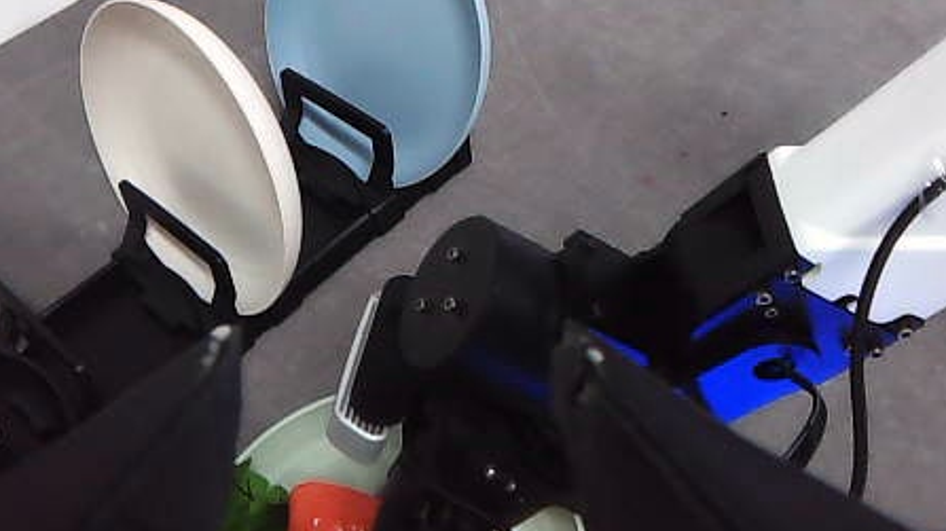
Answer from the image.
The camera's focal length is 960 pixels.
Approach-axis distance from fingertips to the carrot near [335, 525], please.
About 26.9 centimetres
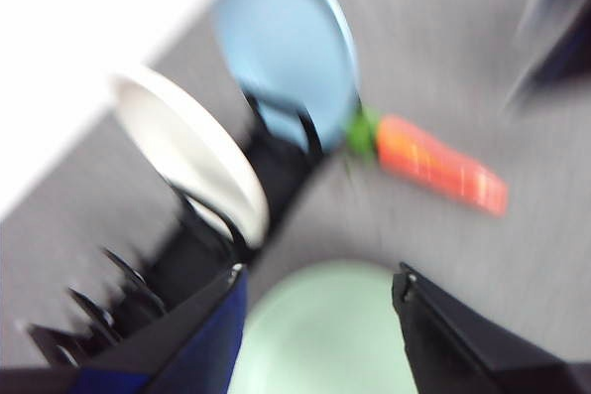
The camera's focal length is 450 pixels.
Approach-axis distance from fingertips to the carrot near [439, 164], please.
About 34.0 centimetres
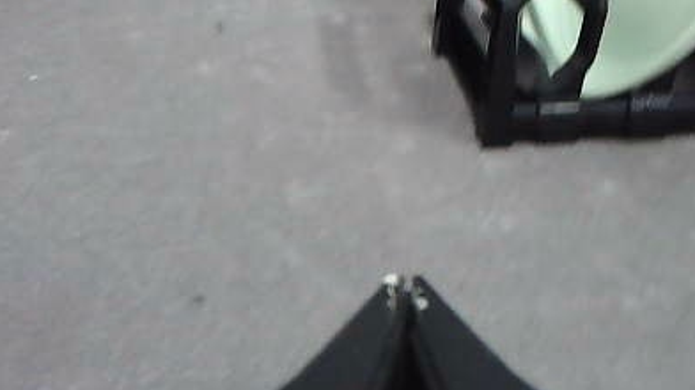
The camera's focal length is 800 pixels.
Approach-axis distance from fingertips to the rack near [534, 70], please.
About 29.8 centimetres
